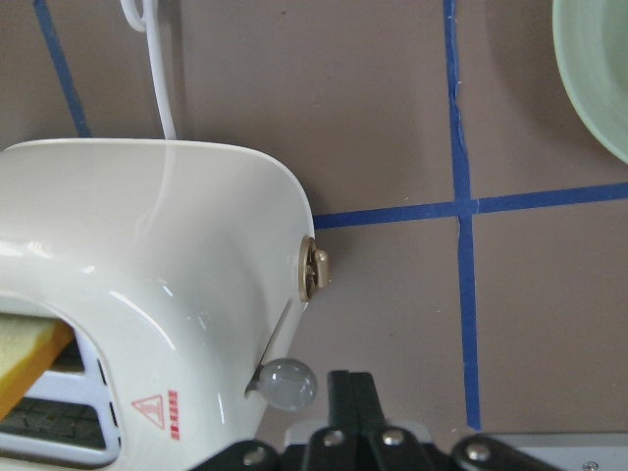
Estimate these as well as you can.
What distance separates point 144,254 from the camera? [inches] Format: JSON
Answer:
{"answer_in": 6.5}
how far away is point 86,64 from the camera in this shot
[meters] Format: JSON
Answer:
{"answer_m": 0.290}
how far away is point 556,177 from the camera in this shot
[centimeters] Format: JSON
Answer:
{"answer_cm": 26.7}
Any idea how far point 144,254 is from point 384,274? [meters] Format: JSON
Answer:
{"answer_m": 0.183}
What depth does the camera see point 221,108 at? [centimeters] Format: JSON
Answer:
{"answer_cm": 28.6}
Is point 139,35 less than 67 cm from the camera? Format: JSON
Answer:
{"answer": true}
